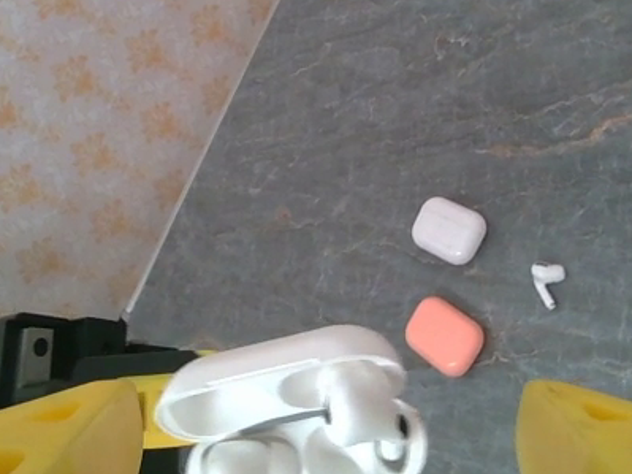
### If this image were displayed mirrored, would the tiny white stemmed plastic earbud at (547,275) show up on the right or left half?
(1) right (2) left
2

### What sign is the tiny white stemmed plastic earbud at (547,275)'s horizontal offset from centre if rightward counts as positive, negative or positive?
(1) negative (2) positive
2

